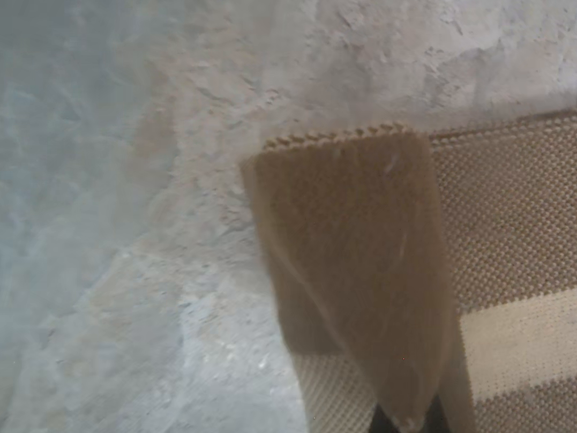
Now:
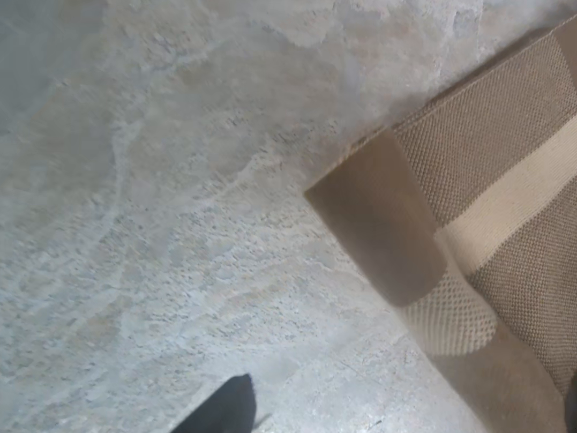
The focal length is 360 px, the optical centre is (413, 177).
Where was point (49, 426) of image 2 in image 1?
out of view
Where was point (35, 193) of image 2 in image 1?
[115, 372]
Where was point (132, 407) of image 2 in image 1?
out of view
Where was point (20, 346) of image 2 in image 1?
out of view
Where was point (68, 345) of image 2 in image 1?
out of view
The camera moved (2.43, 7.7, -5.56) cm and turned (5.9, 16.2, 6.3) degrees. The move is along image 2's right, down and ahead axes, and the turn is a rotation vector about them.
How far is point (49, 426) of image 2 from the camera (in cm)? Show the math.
Same point in image 1: out of view, so can't triangulate
Depth ≈ 13.6 cm
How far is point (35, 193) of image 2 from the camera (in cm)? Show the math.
Same point in image 1: (115, 372)
Lens distortion: small, but non-square pixels can throw off triangulation
Depth ≈ 13.6 cm
